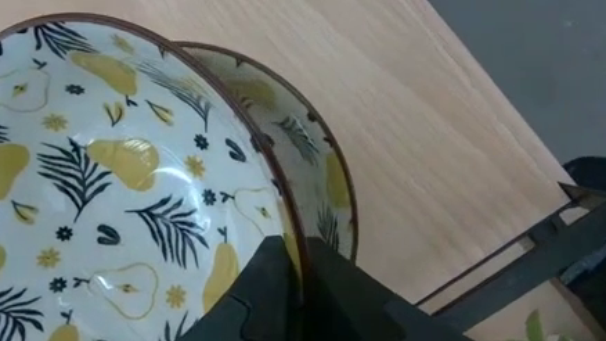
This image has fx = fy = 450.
Q: Is it more than 10 cm from the camera to the spot at pixel <249, 24>?
A: yes
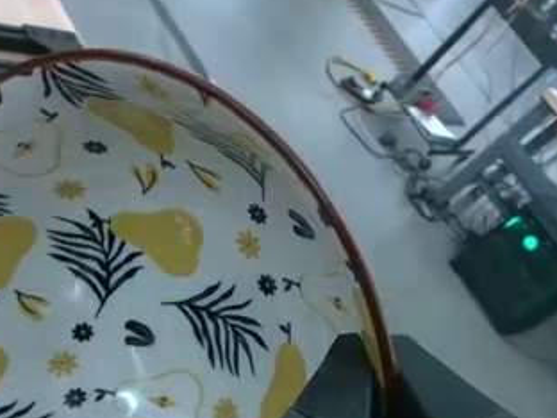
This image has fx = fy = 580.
Q: Is it more than 200 cm from the camera to the spot at pixel <488, 265>?
A: yes
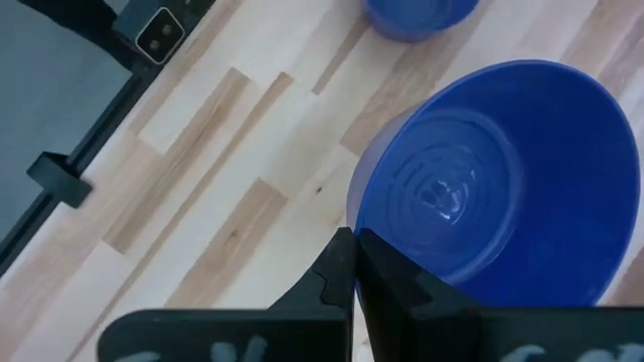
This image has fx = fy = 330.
Q: Is it more than 6 cm from the camera to the spot at pixel <381, 215>?
A: yes
